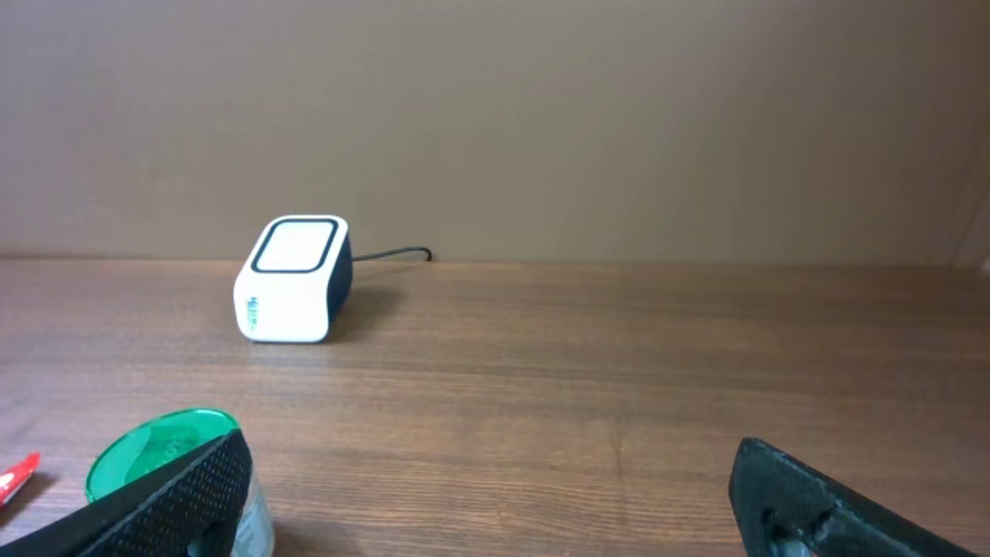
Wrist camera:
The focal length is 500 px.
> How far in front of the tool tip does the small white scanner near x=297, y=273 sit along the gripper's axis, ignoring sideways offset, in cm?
Approximately 36cm
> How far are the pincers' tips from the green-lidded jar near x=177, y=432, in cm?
Approximately 23cm
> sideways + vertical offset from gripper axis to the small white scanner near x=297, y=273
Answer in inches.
Left: 7in; down: 5in
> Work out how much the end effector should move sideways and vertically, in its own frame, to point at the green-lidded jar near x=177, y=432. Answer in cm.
Left: 16cm; down: 10cm
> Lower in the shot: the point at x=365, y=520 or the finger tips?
The point at x=365, y=520
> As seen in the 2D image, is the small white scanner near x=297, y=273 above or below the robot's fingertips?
Above
